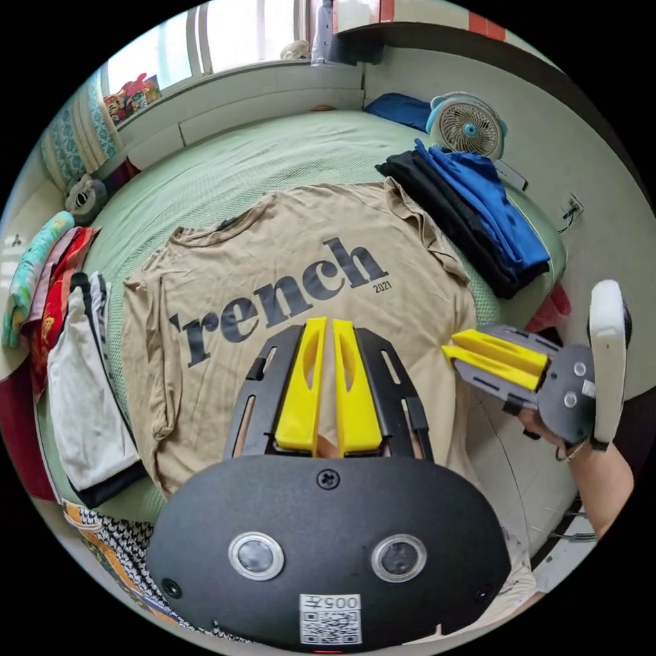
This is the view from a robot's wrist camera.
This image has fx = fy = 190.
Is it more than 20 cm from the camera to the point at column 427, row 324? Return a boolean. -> true
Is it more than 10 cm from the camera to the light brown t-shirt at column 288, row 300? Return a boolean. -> true
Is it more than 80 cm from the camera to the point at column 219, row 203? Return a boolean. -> false
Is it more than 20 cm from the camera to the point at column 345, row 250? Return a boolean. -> true
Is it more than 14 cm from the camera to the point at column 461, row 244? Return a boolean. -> true
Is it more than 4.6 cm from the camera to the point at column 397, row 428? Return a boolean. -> true
